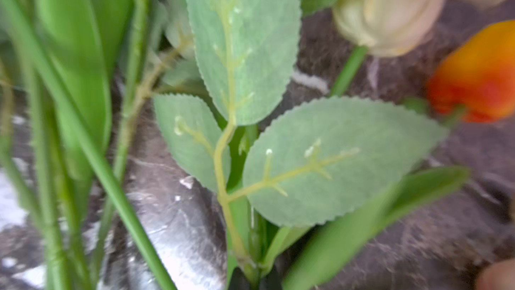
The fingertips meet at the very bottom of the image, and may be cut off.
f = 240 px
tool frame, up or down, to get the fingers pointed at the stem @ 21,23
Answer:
up
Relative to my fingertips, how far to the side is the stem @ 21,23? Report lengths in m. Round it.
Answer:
0.08 left
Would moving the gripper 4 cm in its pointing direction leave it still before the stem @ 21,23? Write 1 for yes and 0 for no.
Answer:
0
